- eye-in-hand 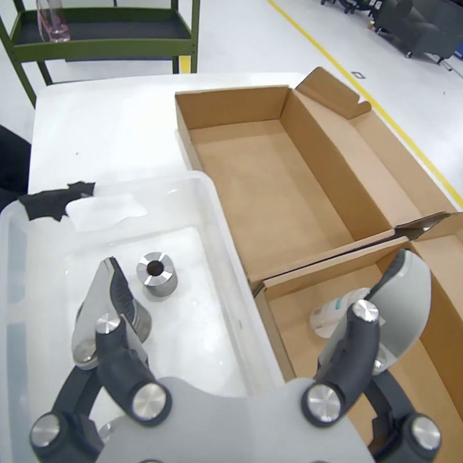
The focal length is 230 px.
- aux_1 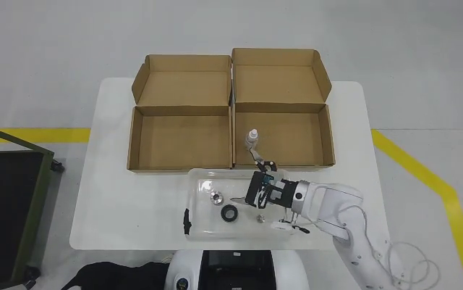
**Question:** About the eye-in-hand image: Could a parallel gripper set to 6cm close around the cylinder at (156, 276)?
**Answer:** Yes.

